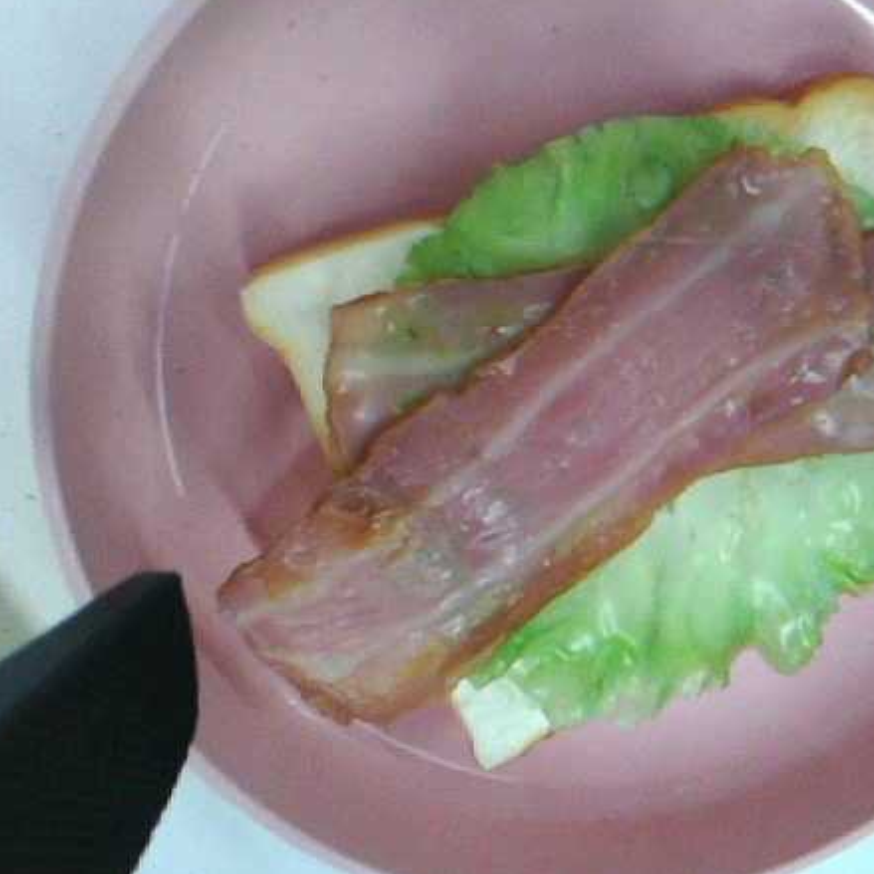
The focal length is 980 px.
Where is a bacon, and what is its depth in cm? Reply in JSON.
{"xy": [721, 323], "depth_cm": 17.4}
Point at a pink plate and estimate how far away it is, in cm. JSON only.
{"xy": [323, 92], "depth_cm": 18.2}
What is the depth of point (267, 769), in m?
0.191
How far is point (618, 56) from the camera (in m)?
0.190
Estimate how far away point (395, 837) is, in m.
0.200
